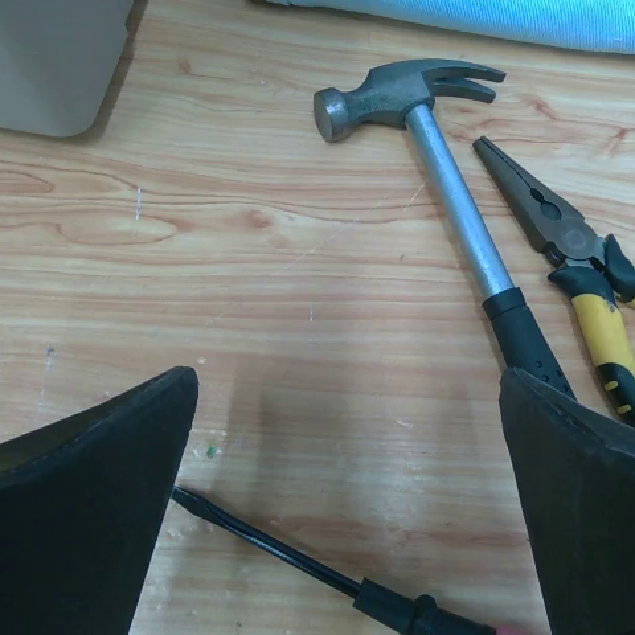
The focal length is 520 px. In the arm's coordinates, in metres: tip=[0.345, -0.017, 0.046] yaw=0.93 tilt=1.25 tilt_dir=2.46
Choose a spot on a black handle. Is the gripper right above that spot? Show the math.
Black handle: at (523, 344)
Spot straight below the gripper: (338, 405)
Gap right in the picture ≈ 0.064 m
Gap up in the picture ≈ 0.020 m
Picture right, in the arm's axes = (cos(yaw), sin(yaw)) = (cos(0.93), sin(0.93)) = (0.598, 0.802)
Picture up, in the arm's axes = (-sin(yaw), cos(yaw)) = (-0.802, 0.598)
Move = gap right × picture right + gap up × picture up = 0.064 × (0.598, 0.802) + 0.020 × (-0.802, 0.598) = (0.022, 0.063) m
New position = tip + move = (0.345, -0.017) + (0.022, 0.063) = (0.367, 0.046) m
Length of the move = √(0.022² + 0.063²) = 0.067 m
Lined up (within 0.02 m)? 0.067 ≥ 0.02, so no
